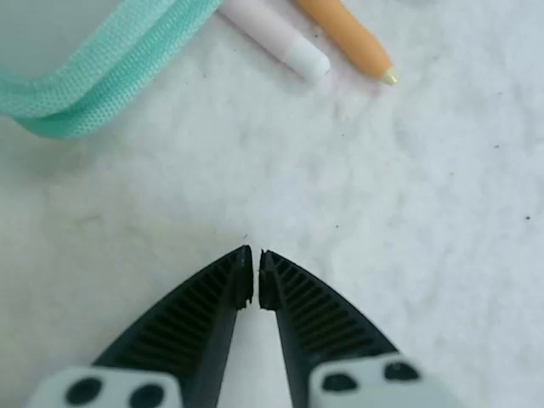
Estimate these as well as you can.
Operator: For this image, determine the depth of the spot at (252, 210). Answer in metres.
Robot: 0.146
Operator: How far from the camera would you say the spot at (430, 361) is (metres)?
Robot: 0.148
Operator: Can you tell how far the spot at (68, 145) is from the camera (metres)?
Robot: 0.147
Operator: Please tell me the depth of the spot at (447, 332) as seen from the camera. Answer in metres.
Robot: 0.147
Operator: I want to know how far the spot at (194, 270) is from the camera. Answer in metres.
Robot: 0.145
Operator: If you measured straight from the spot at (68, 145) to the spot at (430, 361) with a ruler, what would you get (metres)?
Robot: 0.162
